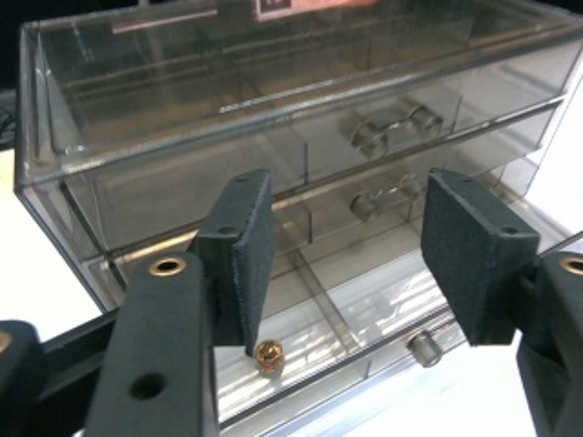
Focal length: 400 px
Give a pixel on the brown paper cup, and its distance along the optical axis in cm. Not in this picture.
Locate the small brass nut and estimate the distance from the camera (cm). (266, 355), 17.1 cm
